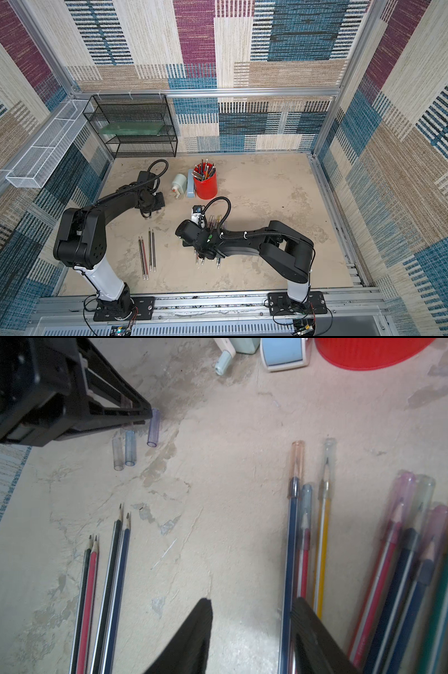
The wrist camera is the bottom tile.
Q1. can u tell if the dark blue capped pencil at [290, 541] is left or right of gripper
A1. Right.

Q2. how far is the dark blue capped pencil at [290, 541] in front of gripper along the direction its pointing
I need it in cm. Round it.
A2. 6 centimeters.

